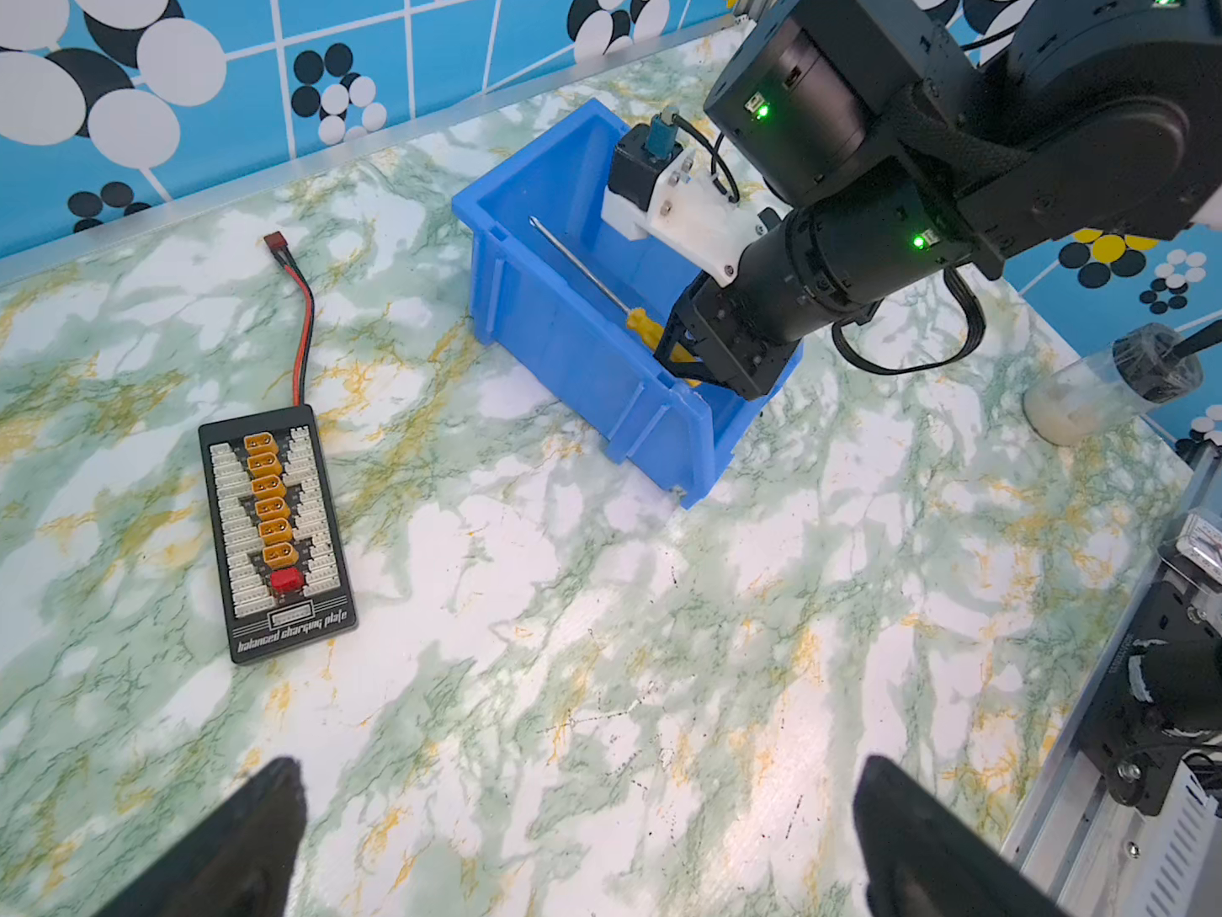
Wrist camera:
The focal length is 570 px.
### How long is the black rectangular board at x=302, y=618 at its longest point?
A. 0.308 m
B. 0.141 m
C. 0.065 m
B.

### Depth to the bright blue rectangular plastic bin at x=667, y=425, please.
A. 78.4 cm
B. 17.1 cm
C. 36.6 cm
C.

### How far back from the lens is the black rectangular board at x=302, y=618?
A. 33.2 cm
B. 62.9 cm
A.

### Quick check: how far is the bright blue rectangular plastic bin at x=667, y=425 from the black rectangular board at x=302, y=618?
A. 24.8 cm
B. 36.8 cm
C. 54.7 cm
A.

